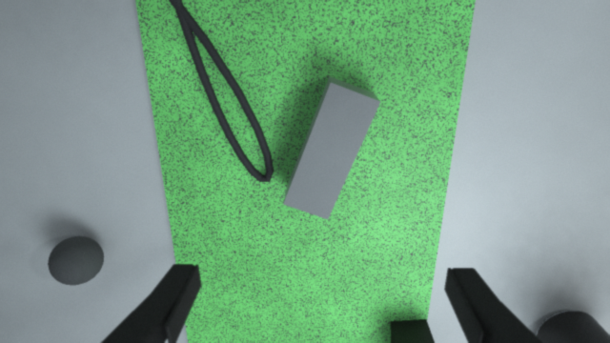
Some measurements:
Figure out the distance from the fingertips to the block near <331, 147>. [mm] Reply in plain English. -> The gap from the gripper tips to the block near <331, 147> is around 120 millimeters.
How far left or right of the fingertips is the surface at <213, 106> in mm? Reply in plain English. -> The left/right displacement of the surface at <213, 106> relative to the tool tip is 78 millimeters to the left.
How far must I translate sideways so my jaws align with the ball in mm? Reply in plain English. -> To line the gripper up with the ball, it needs to move 192 millimeters to the left.
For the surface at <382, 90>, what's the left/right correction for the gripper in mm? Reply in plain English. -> The lateral move that lines the hand up with the surface at <382, 90> is 43 millimeters to the right.
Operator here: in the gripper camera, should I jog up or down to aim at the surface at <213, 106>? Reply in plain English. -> Going by the hand-eye camera, the hand must shift toward the surface at <213, 106> up.
